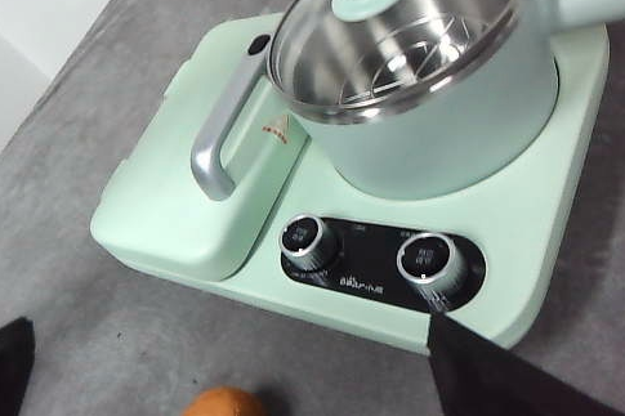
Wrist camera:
- side shift to align with the lid located at [414, 7]: 106 mm right.
- Wrist-cam up/down from the gripper's centerline toward the lid located at [414, 7]: Up.
